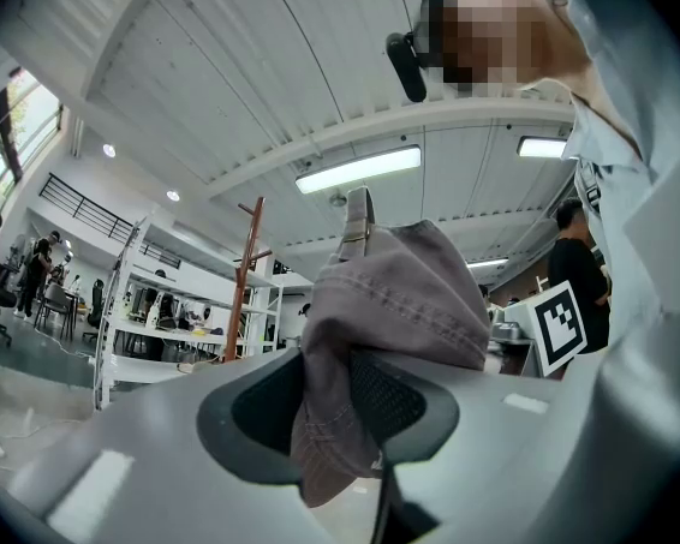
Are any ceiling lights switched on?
Yes, several are lit.
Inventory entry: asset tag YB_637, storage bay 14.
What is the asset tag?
The asset tag is YB_637.
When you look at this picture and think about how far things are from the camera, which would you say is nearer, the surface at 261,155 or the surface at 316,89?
surface at 316,89
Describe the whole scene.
A gripper with dark pads holds a grayish-brown fabric item with visible stitching in a bright indoor workspace. Behind it are white shelves, a brown wooden stand and a few people, under a white ceiling with lights. A person in a light blue shirt is close by on the right, with the face pixelated.
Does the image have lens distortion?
Yes, strong wide-angle curving.
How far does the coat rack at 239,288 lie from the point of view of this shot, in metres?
0.59
